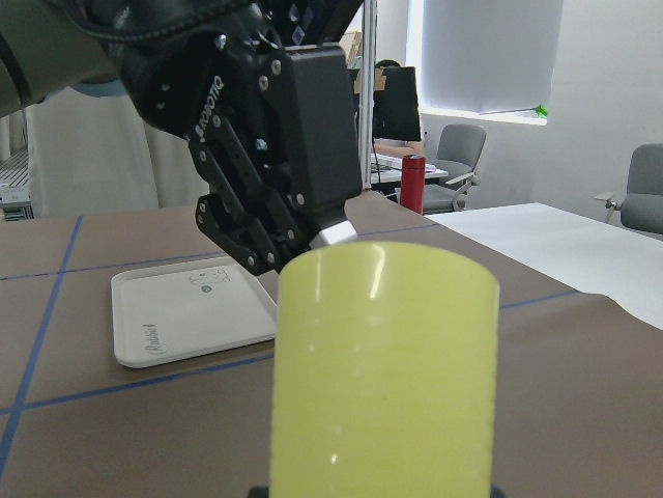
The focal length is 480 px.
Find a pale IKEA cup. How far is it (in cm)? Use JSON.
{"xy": [387, 331], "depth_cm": 12.2}
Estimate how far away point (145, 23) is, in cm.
25.0
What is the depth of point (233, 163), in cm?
26.3
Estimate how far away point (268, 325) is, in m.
0.67
